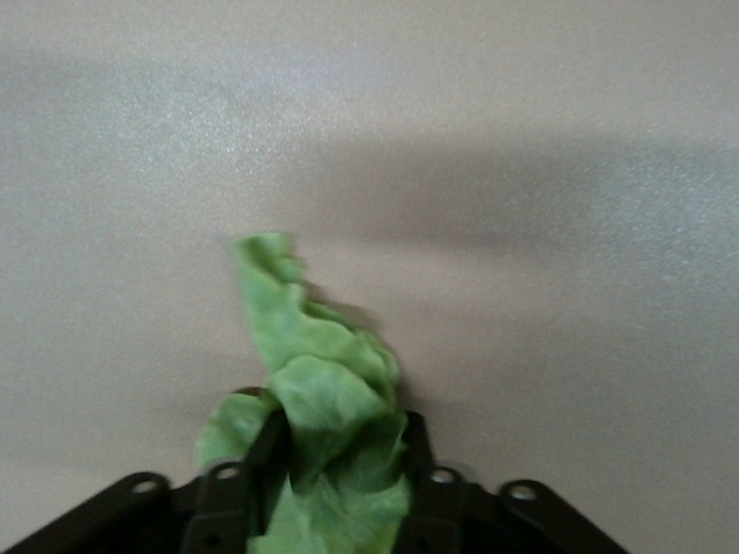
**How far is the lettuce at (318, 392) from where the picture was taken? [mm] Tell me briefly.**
I'd estimate 135 mm.

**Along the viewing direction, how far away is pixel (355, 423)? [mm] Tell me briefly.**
Its depth is about 136 mm.

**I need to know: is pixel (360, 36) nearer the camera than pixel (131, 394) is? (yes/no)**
yes

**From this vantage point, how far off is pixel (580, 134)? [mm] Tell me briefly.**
About 131 mm from the camera.

